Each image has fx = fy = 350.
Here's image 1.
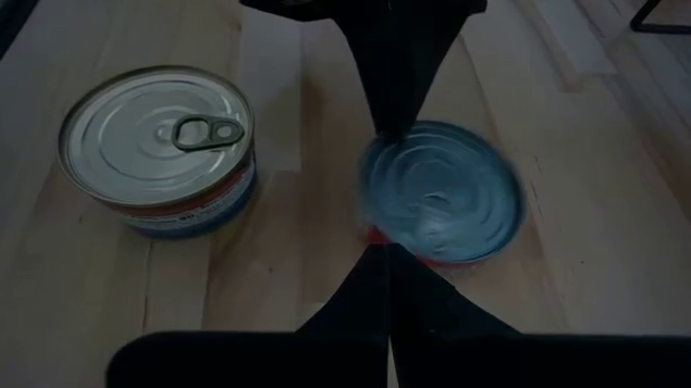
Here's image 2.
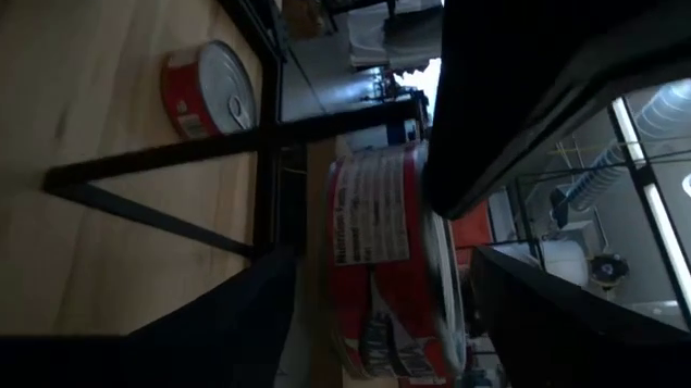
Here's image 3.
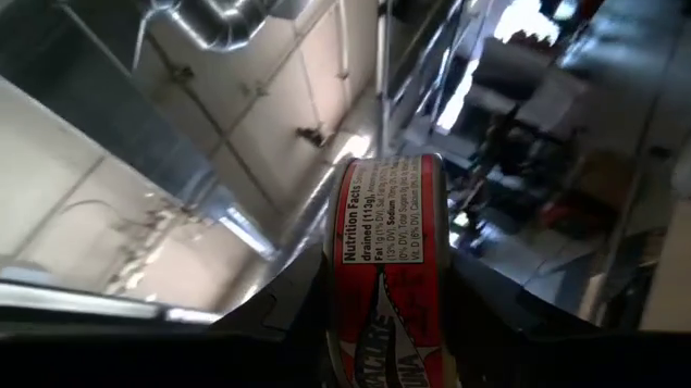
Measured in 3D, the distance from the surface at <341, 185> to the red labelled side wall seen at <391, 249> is three centimetres.
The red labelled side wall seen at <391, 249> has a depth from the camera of nine centimetres.
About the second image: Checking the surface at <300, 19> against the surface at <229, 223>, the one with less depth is the surface at <229, 223>.
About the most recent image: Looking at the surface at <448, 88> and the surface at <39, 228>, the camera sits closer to the surface at <39, 228>.
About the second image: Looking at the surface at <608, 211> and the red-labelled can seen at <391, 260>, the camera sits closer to the red-labelled can seen at <391, 260>.
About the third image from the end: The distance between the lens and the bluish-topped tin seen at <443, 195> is eighteen centimetres.
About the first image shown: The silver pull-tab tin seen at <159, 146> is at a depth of sixteen centimetres.
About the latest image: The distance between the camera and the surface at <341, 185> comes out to eleven centimetres.
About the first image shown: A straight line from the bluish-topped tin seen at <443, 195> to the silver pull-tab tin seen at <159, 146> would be fourteen centimetres long.
